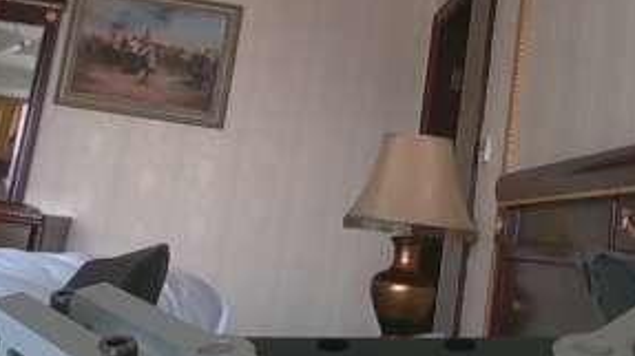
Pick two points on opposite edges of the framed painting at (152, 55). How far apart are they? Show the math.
True size ≈ 75.8 cm
Edge pixels: (67, 42), (231, 67)
Size in the image = sqrt((231 - 67)^2 + (67 - 42)^2) = 166 px
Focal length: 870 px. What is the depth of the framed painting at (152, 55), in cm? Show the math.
Depth = focal length * true size / size in the image = 870 * 75.8 / 166 = 397.3 cm
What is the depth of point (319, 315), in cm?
384.3
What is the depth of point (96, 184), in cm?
386.5
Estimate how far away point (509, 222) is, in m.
2.216
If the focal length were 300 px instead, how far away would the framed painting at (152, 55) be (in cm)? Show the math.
Depth = focal length * true size / size in the image = 300 * 75.8 / 166 = 137.0 cm
